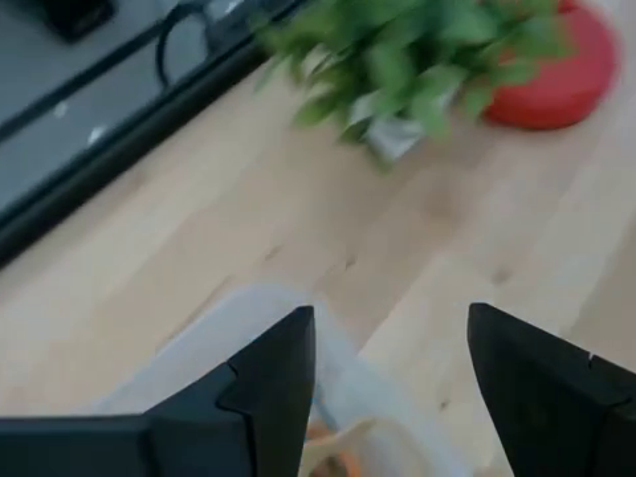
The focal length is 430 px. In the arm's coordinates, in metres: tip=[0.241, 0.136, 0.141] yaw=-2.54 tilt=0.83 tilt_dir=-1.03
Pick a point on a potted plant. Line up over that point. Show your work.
Potted plant: pixel (382, 57)
Going straight down, the gripper lands at: (351, 399)
Offset right in the image ≈ 0.007 m
Offset up in the image ≈ 0.139 m
Image right, in the arm's axes = (cos(yaw), sin(yaw)) = (cos(-2.54), sin(-2.54)) = (-0.824, -0.566)
Image up, in the arm's axes = (-sin(yaw), cos(yaw)) = (0.566, -0.824)
Move = offset right × image right + offset up × image up = 0.007 × (-0.824, -0.566) + 0.139 × (0.566, -0.824) = (0.073, -0.118) m
Goal = tip + move = (0.241, 0.136) + (0.073, -0.118) = (0.314, 0.018) m
Distance to move = √(0.073² + (-0.118)²) = 0.139 m
Lined up before moving (within 0.02 m)? 0.139 ≥ 0.02, so no
